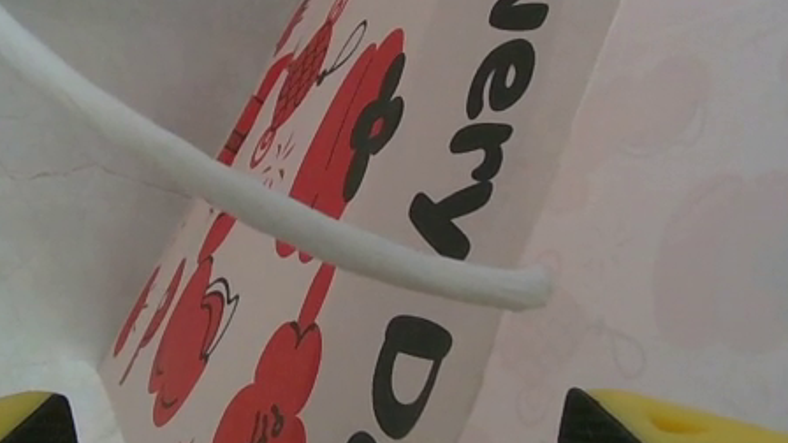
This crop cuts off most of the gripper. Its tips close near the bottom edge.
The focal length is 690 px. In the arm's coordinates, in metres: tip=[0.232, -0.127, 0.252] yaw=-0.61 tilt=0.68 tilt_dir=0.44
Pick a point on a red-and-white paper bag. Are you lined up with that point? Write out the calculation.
Red-and-white paper bag: pixel (461, 146)
Going straight down, the gripper lands at: (194, 353)
Error right in the image ≈ 0.023 m
Error up in the image ≈ 0.039 m
Image right, in the arm's axes = (cos(yaw), sin(yaw)) = (cos(-0.61), sin(-0.61)) = (0.820, -0.573)
Image up, in the arm's axes = (-sin(yaw), cos(yaw)) = (0.573, 0.820)
Move = error right × image right + error up × image up = 0.023 × (0.820, -0.573) + 0.039 × (0.573, 0.820) = (0.041, 0.019) m
Target = tip + move = (0.232, -0.127) + (0.041, 0.019) = (0.273, -0.108) m
Length of the move = √(0.041² + 0.019²) = 0.045 m
Lined up (within 0.02 m)? 0.045 ≥ 0.02, so no
